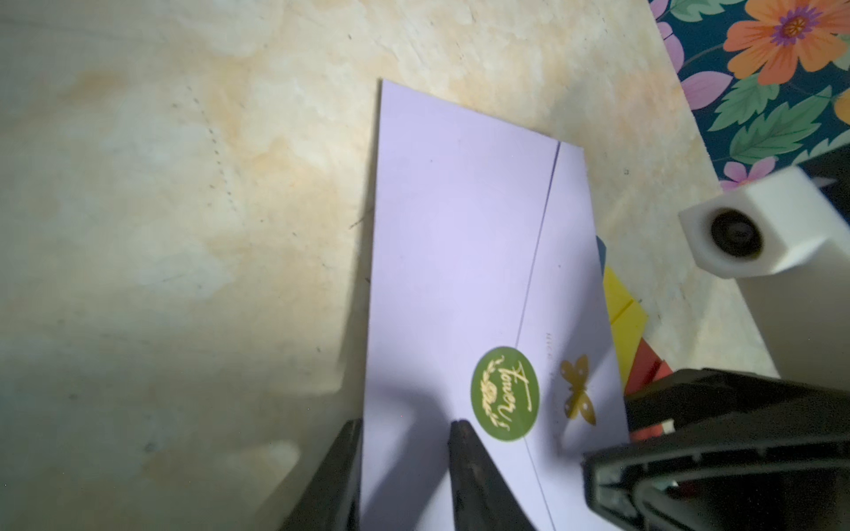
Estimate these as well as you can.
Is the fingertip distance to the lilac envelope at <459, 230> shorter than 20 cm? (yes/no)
Yes.
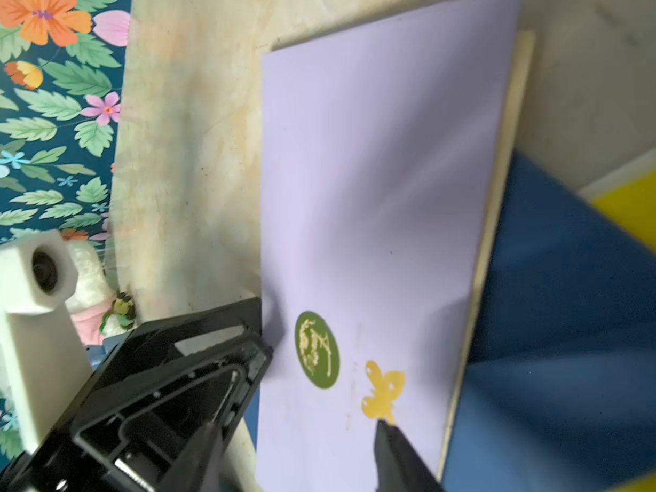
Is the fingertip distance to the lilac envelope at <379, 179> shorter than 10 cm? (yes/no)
Yes.
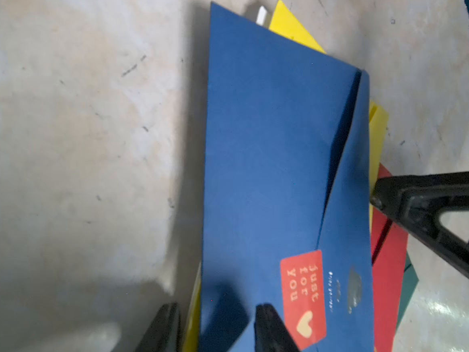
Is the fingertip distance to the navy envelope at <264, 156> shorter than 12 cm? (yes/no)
Yes.
